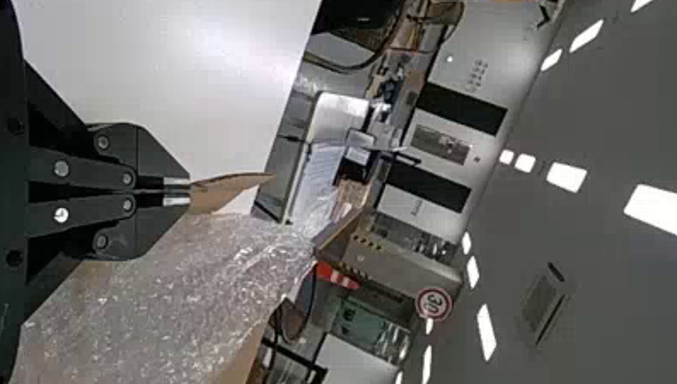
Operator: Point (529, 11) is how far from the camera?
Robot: about 8.65 metres
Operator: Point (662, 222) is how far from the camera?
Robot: about 2.56 metres
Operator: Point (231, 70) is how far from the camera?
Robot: about 0.39 metres
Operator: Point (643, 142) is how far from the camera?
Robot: about 3.33 metres
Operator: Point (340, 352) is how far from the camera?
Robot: about 9.04 metres
